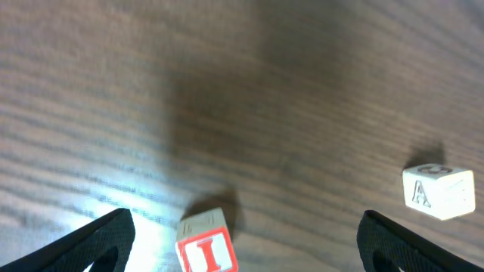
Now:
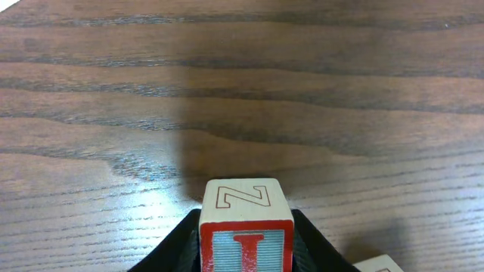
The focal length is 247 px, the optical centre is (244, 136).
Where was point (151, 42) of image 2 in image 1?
[460, 230]
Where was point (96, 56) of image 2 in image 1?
[439, 229]
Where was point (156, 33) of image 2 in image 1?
[463, 227]
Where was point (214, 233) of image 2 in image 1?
moved
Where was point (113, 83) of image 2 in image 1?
[441, 242]
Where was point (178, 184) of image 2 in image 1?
out of view
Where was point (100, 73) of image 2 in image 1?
[438, 236]
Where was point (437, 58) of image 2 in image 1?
out of view
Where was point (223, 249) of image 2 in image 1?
moved
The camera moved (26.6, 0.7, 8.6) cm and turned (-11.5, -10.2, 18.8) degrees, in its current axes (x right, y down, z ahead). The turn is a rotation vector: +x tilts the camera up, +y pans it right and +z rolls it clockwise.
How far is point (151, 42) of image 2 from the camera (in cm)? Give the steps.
Match in image 1: (460, 230)
Lens distortion: small
Corrected for the turn = (460, 230) rotated by (11.5, 10.2, -18.8) degrees = (559, 97)
Parallax in x = 559 - 151 = 408 px
Pixels from centre = 559 - 244 = 315 px
Depth = (focal length * move right - pixels from centre * move ahead) / parallax = (247 * 26.6 - 315 * 8.6) / 408 = (6570.2 - 2709) / 408 = 3861.2 / 408 = 9.5 cm
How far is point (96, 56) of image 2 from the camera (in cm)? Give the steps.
Match in image 1: (439, 229)
Lens distortion: small
Corrected for the turn = (439, 229) rotated by (11.5, 10.2, -18.8) degrees = (530, 104)
Parallax in x = 530 - 96 = 434 px
Pixels from centre = 530 - 244 = 286 px
Depth = (focal length * move right - pixels from centre * move ahead) / parallax = (247 * 26.6 - 286 * 8.6) / 434 = (6570.2 - 2459.6) / 434 = 4110.6 / 434 = 9.5 cm
